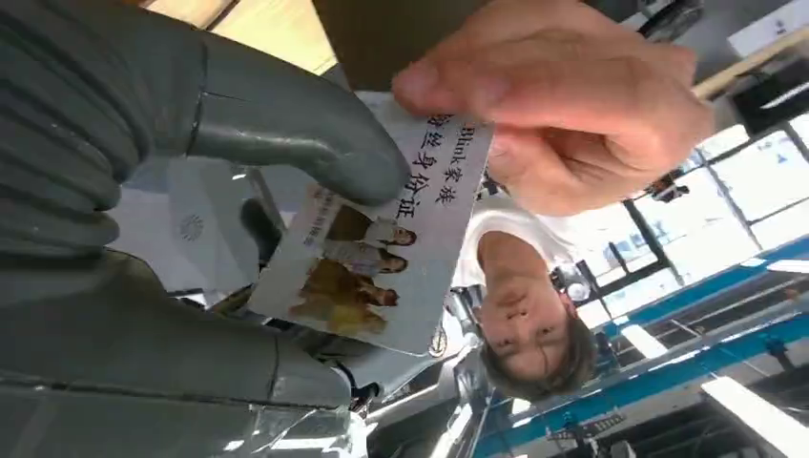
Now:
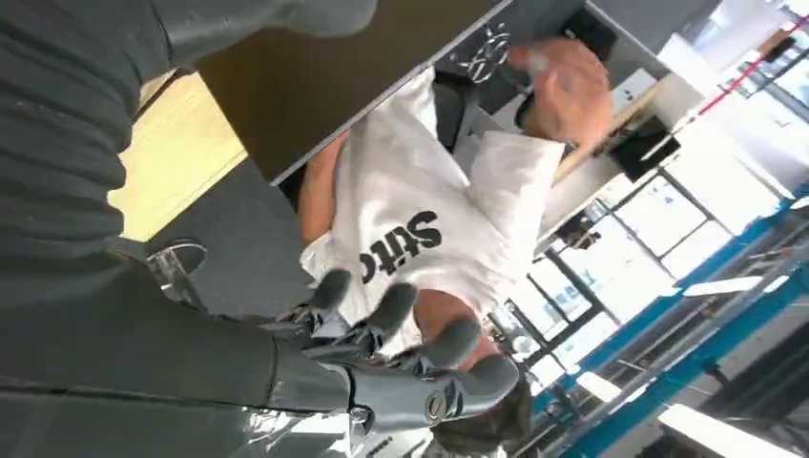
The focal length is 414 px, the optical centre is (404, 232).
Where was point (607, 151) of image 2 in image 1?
[728, 95]
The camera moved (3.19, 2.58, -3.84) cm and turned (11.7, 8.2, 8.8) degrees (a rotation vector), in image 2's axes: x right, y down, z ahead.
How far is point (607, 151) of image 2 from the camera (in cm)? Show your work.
Same point in image 1: (728, 95)
Lens distortion: small
With the camera's turn undone = (728, 95) rotated by (-11.7, -8.2, -8.8) degrees = (614, 155)
Parallax in x = 614 - 607 = 7 px, too small to triangulate
Depth by eye ≈ 286.6 cm
